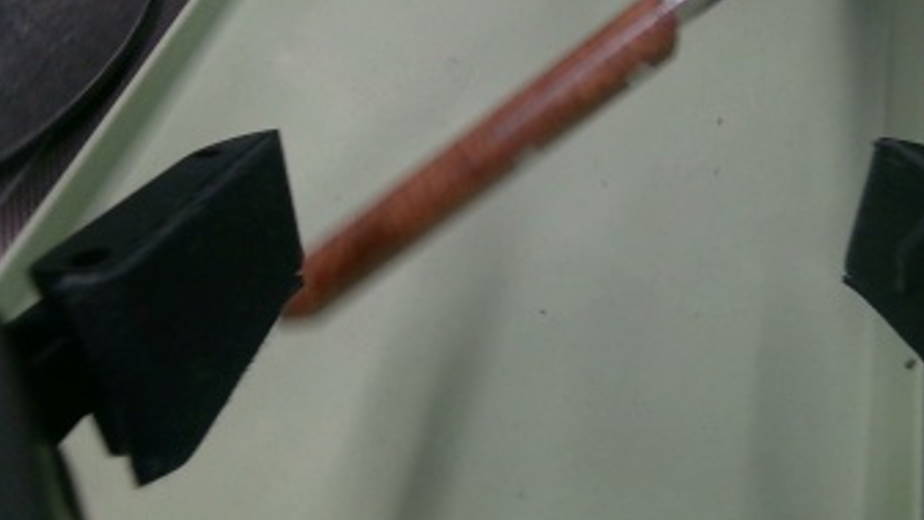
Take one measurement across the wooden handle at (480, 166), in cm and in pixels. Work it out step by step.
Real span ≈ 1.0 cm
Endpoints: (460, 139), (493, 183)
Span in pixels = √((493 − 460)² + (183 − 139)²) = 55 px
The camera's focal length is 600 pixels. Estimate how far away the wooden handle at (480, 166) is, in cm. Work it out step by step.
Depth = focal length × real span / span in pixels = 600 × 1.0 / 55 = 10.9 cm
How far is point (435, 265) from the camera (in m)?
0.191
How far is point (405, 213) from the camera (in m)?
0.114
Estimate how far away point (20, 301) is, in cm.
16.9
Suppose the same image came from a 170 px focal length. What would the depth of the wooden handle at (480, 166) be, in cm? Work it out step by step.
Depth = focal length × real span / span in pixels = 170 × 1.0 / 55 = 3.1 cm
